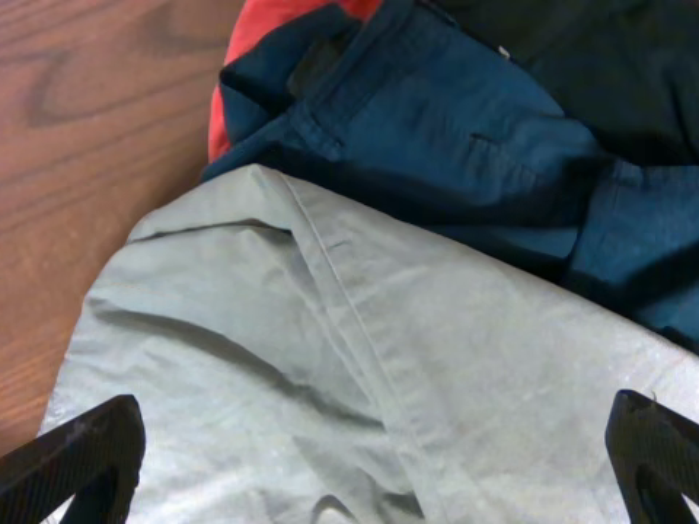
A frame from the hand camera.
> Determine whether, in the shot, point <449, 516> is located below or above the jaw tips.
Point <449, 516> appears below the jaw tips in the shot.
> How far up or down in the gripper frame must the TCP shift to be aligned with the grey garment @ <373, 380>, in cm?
It's 7.3 cm down in the gripper's frame.
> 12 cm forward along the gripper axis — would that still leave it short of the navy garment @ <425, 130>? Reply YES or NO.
YES
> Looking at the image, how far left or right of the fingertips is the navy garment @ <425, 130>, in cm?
Something like 3.0 cm to the right.
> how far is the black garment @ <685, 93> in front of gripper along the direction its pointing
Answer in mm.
Looks like 267 mm.
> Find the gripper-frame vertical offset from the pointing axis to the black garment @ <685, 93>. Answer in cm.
Move 4.2 cm up.
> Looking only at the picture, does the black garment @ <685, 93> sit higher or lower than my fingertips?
The black garment @ <685, 93> is higher in the picture.
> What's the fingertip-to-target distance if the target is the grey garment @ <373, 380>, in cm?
Roughly 12.9 cm.
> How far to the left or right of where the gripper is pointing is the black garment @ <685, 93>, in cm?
About 21.2 cm to the right, I think.
